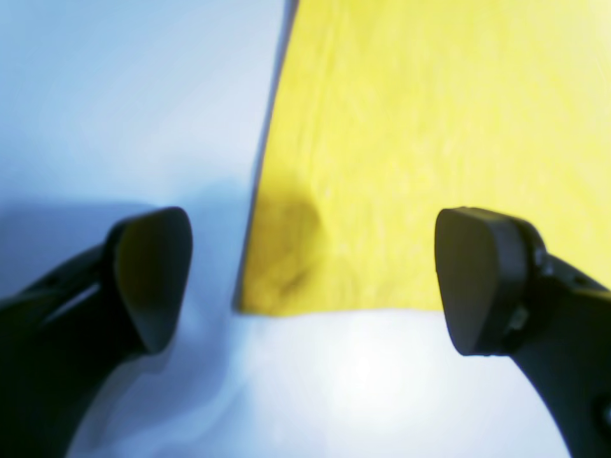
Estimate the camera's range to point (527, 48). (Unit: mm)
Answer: 203
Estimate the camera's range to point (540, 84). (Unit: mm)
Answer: 202
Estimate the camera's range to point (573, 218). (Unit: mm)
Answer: 198
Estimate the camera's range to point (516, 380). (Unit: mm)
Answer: 173
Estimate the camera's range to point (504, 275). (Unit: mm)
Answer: 66
